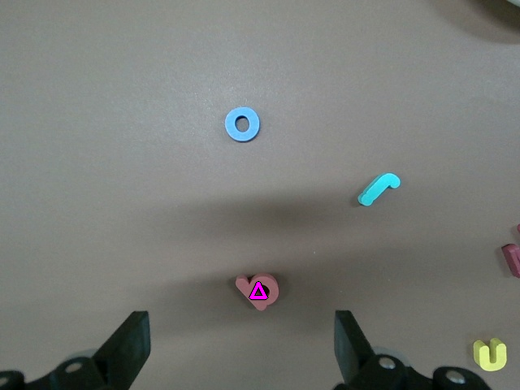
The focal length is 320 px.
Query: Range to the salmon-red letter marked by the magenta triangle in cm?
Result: 25.0cm
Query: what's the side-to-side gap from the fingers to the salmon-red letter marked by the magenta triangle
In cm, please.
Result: right 0.7cm
